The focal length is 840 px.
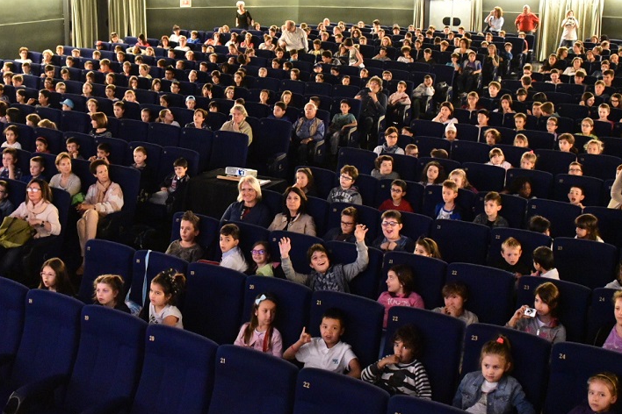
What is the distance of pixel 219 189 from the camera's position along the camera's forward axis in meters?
8.17

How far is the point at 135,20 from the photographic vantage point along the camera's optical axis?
2003 centimetres

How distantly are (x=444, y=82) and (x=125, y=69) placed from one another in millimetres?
5066

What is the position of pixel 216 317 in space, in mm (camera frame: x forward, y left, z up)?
(5362, 605, -702)

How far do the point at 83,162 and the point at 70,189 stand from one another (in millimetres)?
327

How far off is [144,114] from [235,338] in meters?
5.47

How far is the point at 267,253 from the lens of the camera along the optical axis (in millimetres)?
5959

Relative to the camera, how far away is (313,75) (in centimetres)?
1311

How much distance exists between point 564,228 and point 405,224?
4.62ft

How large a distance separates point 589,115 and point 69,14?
12510 millimetres

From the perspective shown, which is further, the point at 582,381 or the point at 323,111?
the point at 323,111

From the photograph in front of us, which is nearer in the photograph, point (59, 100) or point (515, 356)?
point (515, 356)

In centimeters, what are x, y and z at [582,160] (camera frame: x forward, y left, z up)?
(848, -273, 48)

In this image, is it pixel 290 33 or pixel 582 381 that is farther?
pixel 290 33

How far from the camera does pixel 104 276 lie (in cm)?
519

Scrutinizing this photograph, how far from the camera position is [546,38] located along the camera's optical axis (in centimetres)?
2138

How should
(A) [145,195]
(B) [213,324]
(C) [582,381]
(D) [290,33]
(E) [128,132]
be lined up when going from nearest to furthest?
(C) [582,381] → (B) [213,324] → (A) [145,195] → (E) [128,132] → (D) [290,33]

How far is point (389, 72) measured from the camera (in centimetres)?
1281

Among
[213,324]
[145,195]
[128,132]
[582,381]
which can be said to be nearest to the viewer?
[582,381]

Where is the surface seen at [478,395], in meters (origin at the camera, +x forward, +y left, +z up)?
(4.42, -0.87, -0.98)

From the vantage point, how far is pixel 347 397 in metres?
4.02

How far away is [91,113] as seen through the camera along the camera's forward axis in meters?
9.62

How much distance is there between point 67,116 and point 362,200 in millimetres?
4427
